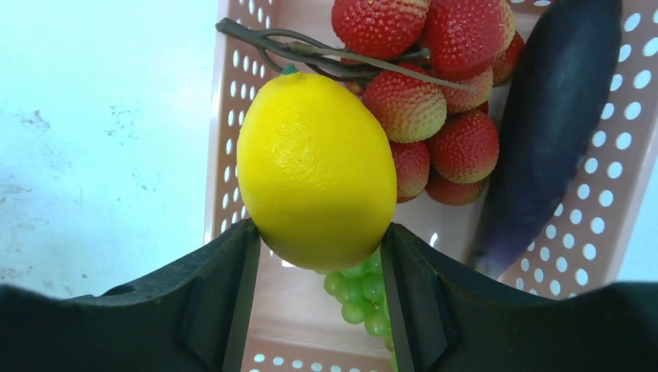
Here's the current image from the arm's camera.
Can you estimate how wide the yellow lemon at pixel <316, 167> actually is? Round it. 6 centimeters
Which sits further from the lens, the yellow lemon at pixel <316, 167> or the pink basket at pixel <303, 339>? the pink basket
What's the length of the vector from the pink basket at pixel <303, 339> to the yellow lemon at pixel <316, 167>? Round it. 21 centimeters
